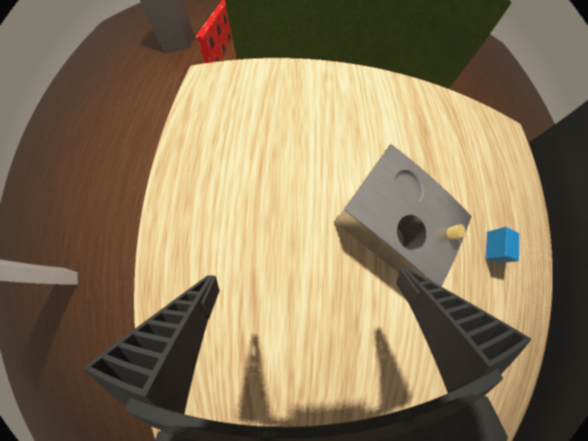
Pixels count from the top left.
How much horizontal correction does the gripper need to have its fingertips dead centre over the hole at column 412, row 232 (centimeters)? Roughly 9.3 cm
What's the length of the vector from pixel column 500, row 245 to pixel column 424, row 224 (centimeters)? Roughly 13.5 cm
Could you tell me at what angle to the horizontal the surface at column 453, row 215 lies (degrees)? Roughly 0°
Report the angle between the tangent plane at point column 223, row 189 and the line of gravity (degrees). Roughly 90°
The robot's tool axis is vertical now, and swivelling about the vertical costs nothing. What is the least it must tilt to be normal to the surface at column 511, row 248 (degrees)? Roughly 1°
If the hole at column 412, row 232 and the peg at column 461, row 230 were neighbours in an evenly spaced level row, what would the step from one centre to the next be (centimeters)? Roughly 4.4 cm
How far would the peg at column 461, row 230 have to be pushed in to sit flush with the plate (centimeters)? Roughly 1.4 cm
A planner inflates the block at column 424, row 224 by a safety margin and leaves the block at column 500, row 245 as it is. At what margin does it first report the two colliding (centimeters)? Roughly 7.4 cm
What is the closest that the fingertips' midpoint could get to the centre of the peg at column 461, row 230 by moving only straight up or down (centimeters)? Roughly 13.5 cm
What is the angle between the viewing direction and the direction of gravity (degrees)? Roughly 13°
